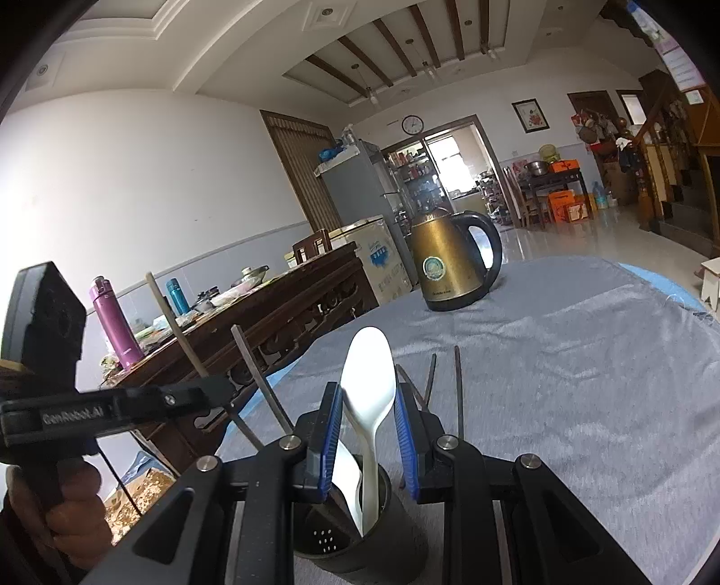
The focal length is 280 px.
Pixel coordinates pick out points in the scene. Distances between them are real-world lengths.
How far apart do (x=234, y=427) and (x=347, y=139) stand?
126.86 inches

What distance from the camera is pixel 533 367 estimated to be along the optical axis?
30.1cm

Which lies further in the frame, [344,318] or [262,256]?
[262,256]

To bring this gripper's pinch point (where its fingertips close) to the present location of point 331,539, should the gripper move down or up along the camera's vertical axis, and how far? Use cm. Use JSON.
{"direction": "down", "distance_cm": 14.0}

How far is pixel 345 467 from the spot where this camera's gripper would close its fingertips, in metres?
0.06

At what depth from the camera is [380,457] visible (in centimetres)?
28.4

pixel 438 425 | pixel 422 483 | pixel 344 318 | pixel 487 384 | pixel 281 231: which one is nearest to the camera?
pixel 422 483

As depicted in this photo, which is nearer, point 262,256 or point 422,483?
point 422,483

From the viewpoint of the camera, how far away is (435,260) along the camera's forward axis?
55.3 cm

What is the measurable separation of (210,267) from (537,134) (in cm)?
486.4

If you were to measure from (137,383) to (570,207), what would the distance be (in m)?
4.49

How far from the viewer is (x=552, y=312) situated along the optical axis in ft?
1.25

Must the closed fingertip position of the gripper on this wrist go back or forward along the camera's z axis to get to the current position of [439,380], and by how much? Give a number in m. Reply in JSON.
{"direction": "forward", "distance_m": 0.243}

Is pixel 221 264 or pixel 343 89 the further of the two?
pixel 343 89

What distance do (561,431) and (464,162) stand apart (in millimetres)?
4964

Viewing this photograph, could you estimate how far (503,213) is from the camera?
416.8 centimetres

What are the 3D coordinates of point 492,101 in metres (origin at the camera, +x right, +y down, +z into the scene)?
(2.070, -3.523, 3.099)

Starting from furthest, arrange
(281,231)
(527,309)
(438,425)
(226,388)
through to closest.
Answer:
(281,231) > (527,309) > (226,388) > (438,425)

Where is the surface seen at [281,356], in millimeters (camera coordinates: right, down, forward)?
(-212, 100, 684)

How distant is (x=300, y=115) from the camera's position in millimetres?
2932

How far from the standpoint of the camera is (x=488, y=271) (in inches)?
21.83

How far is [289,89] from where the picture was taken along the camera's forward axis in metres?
2.23

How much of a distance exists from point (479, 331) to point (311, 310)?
51.6 cm

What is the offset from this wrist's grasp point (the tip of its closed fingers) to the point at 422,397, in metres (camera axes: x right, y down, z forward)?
(0.076, 0.068, 0.221)

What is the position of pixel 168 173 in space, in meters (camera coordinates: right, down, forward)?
(-1.318, -0.967, 1.315)

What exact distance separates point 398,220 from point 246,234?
71.22 inches

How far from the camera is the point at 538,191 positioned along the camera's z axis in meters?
3.30
